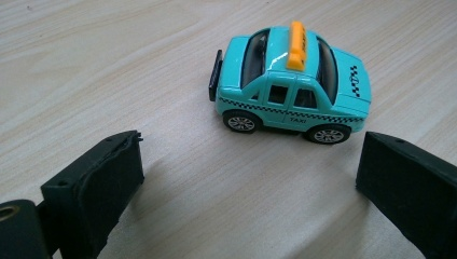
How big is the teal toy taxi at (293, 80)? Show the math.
Real size ≈ 6.7 cm
Opposite edges: (213, 69), (370, 91)
Apparent size = √((370 - 213)² + (91 - 69)²) = 159 px
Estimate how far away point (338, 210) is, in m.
0.094
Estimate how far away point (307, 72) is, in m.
0.086
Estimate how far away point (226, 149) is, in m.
0.106
